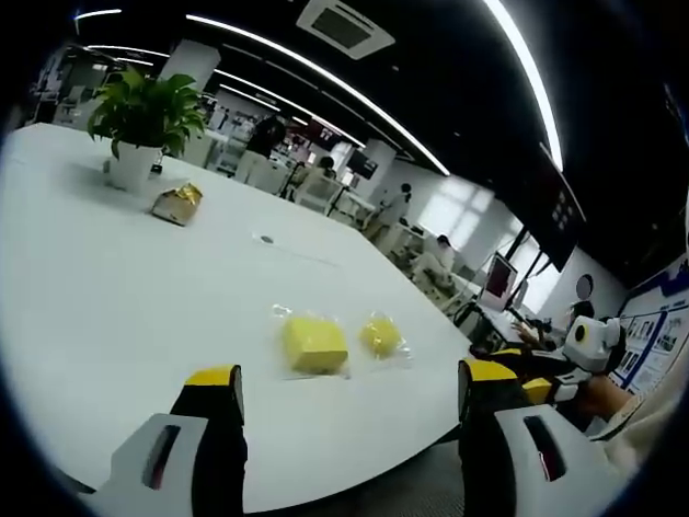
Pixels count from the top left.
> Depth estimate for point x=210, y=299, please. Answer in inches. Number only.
12.8
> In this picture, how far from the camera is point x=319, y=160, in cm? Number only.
306.0
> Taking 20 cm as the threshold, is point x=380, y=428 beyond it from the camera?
Yes
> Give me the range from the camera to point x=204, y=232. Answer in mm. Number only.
477
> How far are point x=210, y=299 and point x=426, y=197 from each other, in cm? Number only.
620.0
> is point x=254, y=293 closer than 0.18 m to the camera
No
